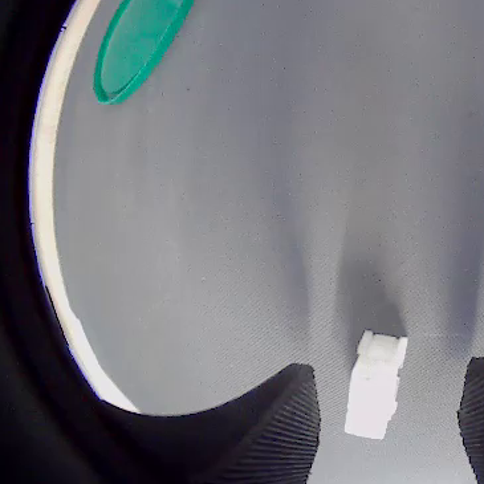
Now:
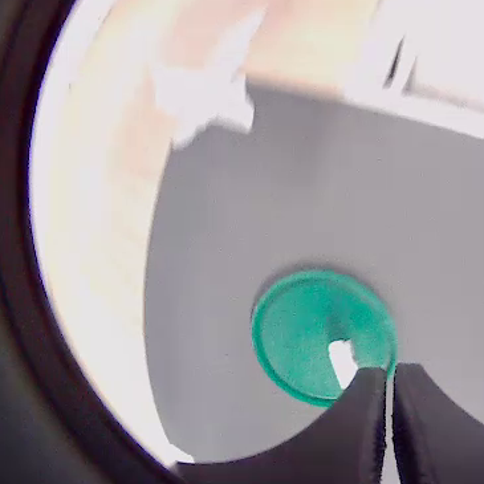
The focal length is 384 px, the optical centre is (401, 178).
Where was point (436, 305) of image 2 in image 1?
out of view
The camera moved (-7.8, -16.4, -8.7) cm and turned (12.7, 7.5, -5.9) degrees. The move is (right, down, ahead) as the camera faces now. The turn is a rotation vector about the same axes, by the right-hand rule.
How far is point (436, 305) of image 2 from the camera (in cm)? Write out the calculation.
Match in image 1: out of view, so can't triangulate
Depth by eye: about 20.5 cm
